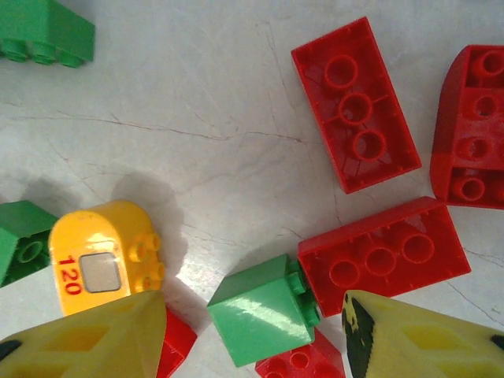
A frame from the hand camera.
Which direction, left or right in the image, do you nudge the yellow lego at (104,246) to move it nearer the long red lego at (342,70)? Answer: right
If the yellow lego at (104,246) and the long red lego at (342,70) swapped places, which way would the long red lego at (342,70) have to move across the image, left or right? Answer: left
